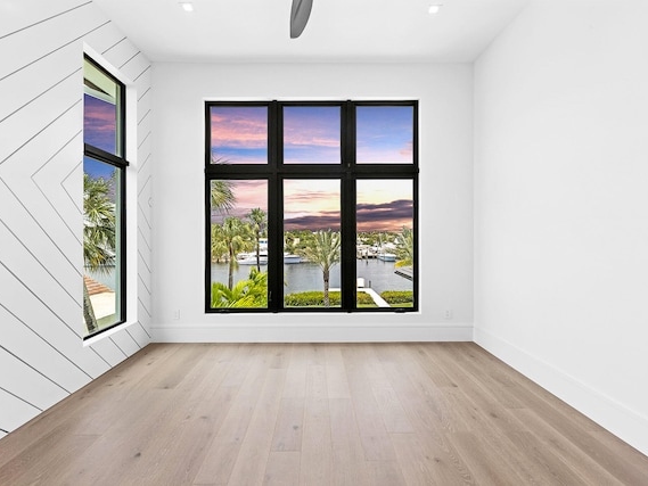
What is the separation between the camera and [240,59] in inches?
186

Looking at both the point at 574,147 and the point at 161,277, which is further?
the point at 161,277

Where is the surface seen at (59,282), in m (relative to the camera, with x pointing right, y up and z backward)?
(-1.84, -0.28, -3.09)

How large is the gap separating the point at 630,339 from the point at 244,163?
383 centimetres

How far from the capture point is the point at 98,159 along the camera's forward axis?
152 inches

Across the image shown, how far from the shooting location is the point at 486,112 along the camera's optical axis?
455 cm

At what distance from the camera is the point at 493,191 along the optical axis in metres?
4.40

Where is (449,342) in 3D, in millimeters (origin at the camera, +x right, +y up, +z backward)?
(1341, -1062, -4878)

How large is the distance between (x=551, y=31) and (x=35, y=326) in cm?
410

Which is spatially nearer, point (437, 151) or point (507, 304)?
point (507, 304)

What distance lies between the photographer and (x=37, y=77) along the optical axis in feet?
9.39

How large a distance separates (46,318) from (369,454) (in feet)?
7.34

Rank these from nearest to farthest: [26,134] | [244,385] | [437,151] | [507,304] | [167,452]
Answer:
[167,452] → [26,134] → [244,385] → [507,304] → [437,151]

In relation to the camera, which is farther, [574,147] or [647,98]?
[574,147]

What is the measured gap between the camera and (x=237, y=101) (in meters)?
4.97

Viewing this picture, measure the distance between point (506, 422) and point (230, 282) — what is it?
124 inches

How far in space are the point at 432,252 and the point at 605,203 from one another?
224 cm

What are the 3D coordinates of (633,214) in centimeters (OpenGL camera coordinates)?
(169, 16, -251)

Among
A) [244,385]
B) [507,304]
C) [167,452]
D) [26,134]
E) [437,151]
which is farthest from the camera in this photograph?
[437,151]

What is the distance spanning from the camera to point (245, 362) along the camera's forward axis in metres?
4.05

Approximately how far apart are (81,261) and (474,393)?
3.07 m

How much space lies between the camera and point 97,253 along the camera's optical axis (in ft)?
12.8

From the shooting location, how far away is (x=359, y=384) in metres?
3.48
